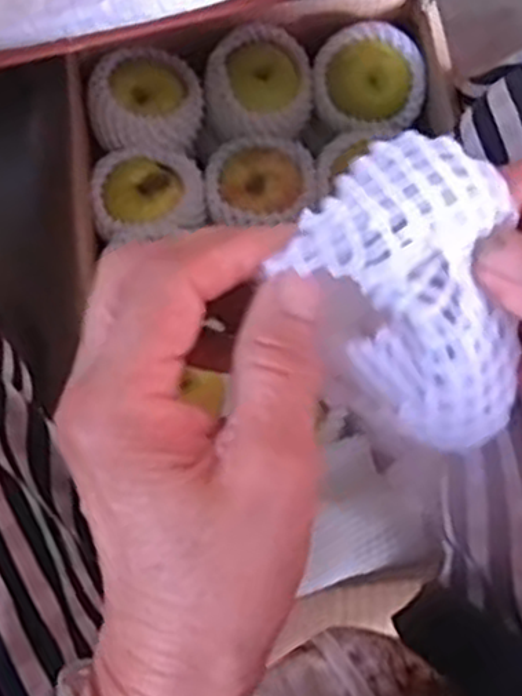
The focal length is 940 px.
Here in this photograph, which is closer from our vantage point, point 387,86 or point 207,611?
point 207,611

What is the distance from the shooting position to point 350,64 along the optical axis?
0.668 metres

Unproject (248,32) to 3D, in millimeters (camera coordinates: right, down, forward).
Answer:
(-10, -232, 676)

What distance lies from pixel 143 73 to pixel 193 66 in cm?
3.7

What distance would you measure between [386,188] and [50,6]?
0.932 ft

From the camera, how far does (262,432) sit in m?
0.251

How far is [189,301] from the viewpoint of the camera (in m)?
0.258

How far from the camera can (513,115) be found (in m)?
0.436

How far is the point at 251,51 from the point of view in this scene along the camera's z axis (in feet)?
2.216

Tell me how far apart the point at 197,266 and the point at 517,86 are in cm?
25.1

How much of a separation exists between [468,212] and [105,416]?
11.5cm

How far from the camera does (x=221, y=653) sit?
0.846ft

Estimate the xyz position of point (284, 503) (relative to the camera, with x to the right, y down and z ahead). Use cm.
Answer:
(0.6, 4.0, 24.8)

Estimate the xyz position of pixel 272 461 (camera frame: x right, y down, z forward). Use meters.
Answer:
(0.003, 0.029, 0.249)

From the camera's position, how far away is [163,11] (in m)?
0.481

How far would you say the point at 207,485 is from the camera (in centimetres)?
25.1

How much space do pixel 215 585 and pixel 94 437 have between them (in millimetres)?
50

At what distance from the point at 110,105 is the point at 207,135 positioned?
0.086m

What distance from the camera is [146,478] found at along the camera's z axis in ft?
0.814
